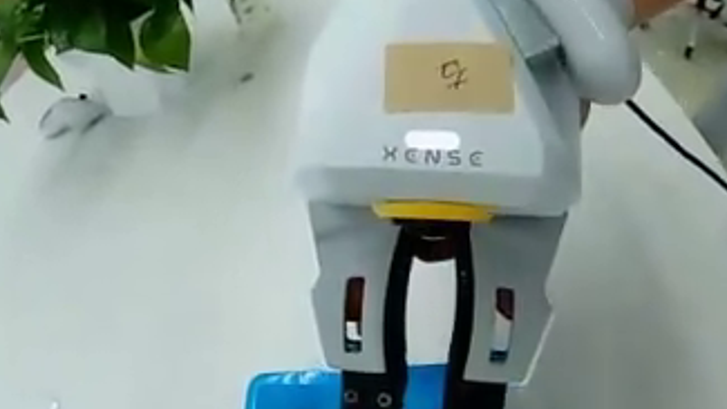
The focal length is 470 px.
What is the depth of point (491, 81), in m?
0.090
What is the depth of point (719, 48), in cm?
190.7
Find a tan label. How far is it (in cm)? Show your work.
Position in the image: (448, 79)
Edge pixels: (385, 77), (511, 77)
Apparent size = 511 - 385 = 126 px
Actual size ≈ 2.5 cm
Distance from the camera = focal length × actual size / apparent size = 470 × 2.5 / 126 = 9.3 cm
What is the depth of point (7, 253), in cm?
39.1
